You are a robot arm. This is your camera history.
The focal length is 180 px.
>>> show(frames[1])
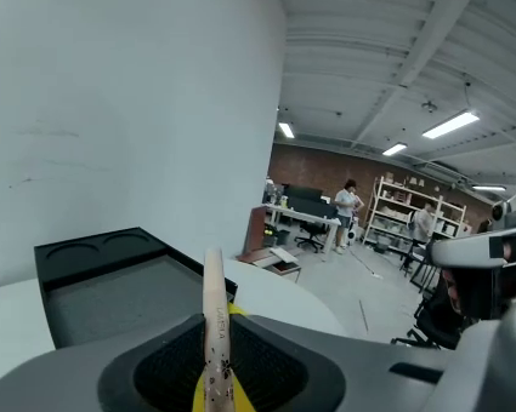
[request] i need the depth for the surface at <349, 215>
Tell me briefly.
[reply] Close to 424.6 centimeters.
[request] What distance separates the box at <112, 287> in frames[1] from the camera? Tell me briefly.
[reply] Estimated at 16.6 centimeters.
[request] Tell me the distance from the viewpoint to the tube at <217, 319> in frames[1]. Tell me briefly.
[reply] Looks like 9.8 centimeters.
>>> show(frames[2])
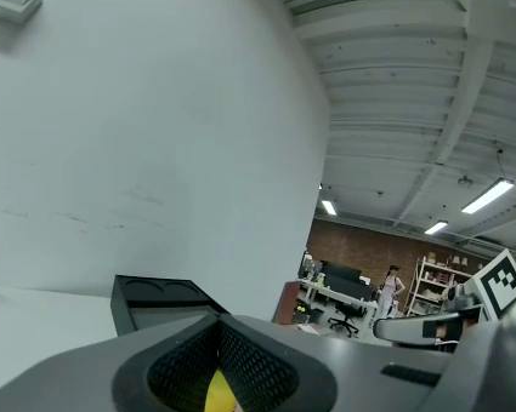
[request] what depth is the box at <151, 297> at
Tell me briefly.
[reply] Depth: 28.3 centimeters.
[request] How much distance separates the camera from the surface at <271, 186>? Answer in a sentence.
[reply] The camera is 95.1 centimeters from the surface at <271, 186>.
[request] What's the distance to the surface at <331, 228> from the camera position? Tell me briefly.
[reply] 559.6 centimeters from the camera.
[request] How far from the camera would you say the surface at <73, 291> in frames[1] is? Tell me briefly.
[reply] Depth: 13.2 centimeters.
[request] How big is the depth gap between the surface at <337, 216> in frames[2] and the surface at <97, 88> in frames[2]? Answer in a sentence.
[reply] The surface at <337, 216> in frames[2] is 512.0 centimeters farther back.
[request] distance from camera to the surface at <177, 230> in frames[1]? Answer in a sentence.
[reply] The surface at <177, 230> in frames[1] sits about 60.6 centimeters away.
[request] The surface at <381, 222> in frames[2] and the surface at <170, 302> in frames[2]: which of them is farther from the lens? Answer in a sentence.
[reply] That would be the surface at <381, 222> in frames[2].
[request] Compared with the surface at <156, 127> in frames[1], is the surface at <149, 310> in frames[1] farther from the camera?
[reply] no
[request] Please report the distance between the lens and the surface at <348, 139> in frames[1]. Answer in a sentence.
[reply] I'd say 499.5 centimeters.
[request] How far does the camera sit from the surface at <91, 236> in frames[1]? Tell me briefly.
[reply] About 23.3 centimeters.
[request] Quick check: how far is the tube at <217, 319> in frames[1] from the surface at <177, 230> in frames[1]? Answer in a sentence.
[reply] I'd say 57.2 centimeters.
